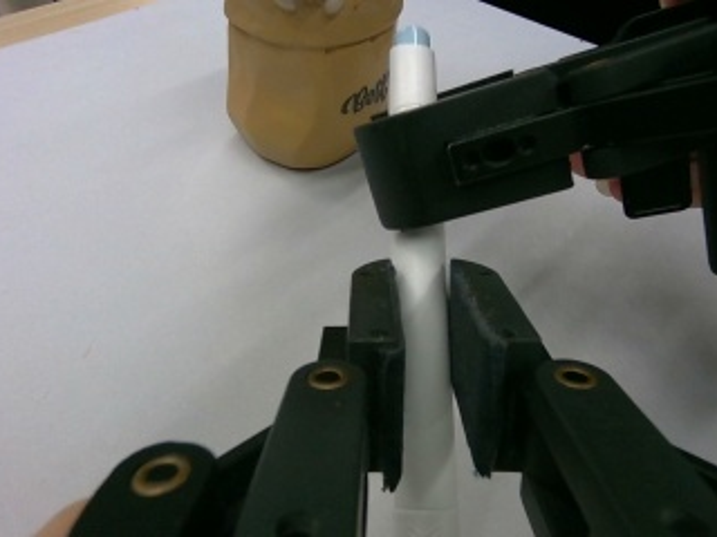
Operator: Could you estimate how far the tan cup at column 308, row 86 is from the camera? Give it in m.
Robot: 0.206 m
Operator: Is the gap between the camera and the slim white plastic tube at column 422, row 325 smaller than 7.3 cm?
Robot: no
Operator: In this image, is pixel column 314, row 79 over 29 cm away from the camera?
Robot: no
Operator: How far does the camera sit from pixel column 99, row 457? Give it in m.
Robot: 0.153 m
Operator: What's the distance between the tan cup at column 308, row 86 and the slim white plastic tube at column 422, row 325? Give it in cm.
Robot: 14.7 cm
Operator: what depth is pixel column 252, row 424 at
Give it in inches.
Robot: 6.3 in
